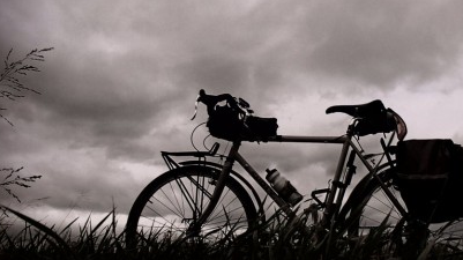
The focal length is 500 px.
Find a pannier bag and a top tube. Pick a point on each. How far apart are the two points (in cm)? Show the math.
Pannier bag: at (434, 179), depth ≈ 214.3 cm
Top tube: at (308, 139), depth ≈ 252.7 cm
Difference across the image ≈ 55.0 cm
Depth difference = 252.7 - 214.3 = 38.4 cm
Straight-line distance = √(difference across the image² + depth difference²) = √(55.0² + 38.4²) = 67.1 cm
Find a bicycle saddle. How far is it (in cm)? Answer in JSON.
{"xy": [359, 109], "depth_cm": 247.5}
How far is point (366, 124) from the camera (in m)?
2.49
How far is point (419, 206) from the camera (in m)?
2.16
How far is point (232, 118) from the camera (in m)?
2.53
